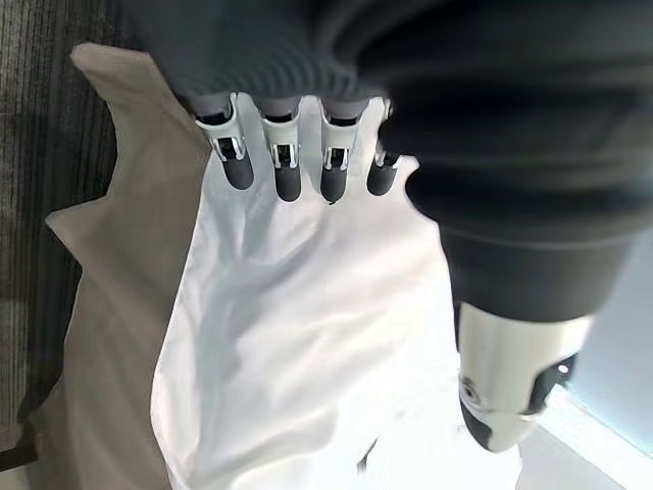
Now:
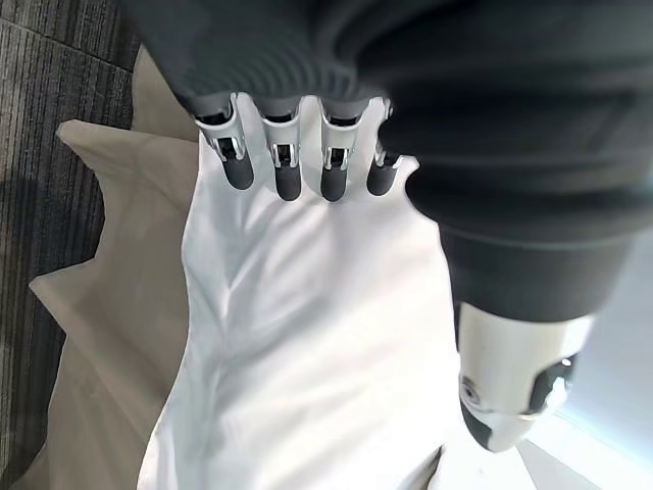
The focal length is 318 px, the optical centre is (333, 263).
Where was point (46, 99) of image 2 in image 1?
[55, 26]
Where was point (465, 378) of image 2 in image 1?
on the gripper
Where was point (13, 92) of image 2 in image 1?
[22, 16]
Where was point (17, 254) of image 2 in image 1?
[30, 191]
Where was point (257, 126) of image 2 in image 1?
hidden
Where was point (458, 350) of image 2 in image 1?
on the gripper
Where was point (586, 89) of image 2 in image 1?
on the gripper
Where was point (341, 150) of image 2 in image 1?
on the gripper
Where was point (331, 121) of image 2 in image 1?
on the gripper
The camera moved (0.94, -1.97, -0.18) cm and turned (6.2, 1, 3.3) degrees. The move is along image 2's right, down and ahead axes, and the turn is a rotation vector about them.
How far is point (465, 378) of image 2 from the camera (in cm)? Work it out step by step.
In image 1: it moves with the camera, so can't triangulate
Estimated depth ≈ 8.1 cm
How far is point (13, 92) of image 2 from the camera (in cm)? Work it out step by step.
In image 1: (22, 16)
Lens distortion: too large to triangulate
Estimated depth ≈ 51.8 cm
